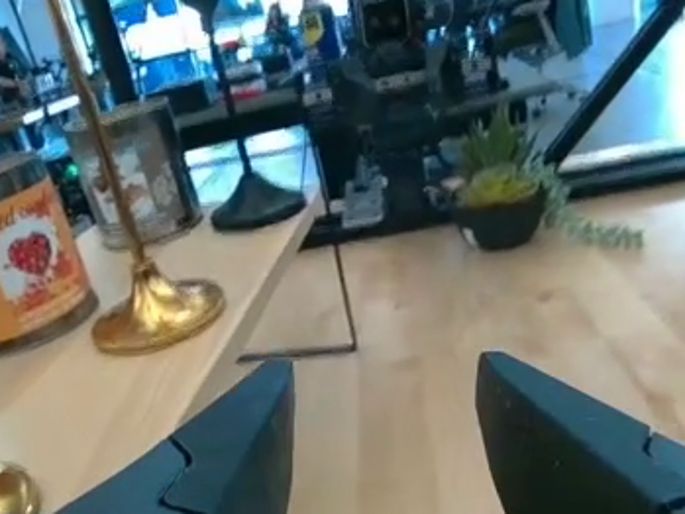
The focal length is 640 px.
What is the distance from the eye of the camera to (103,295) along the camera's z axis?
0.369m

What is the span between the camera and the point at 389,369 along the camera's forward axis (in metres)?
0.507

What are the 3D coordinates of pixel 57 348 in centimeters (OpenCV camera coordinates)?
(-14.2, 4.5, 31.0)

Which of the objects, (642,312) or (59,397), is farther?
(642,312)

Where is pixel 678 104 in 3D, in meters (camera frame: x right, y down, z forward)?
(0.415, -0.188, 0.800)

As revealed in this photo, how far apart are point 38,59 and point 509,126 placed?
542.0 cm

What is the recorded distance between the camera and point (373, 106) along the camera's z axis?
1.815 ft

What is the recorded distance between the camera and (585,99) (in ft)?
2.435

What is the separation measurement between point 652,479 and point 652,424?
374mm

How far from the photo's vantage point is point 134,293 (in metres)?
0.299

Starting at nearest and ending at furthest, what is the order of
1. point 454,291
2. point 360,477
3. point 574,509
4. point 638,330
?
point 574,509
point 360,477
point 638,330
point 454,291

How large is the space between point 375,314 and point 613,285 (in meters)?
0.210

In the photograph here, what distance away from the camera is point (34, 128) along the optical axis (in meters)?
5.135

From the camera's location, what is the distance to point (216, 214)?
444 millimetres

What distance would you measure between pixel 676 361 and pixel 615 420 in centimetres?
41.8

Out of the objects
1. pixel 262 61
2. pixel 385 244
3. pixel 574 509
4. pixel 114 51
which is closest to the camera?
pixel 574 509

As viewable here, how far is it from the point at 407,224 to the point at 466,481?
44.0 cm

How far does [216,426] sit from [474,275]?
0.573m

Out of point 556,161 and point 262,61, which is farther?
point 262,61

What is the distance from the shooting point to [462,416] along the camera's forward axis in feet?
1.427

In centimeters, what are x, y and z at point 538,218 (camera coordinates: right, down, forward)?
(20.4, -4.0, 67.0)

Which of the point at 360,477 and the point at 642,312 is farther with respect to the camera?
the point at 642,312

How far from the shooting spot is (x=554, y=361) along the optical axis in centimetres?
47.1
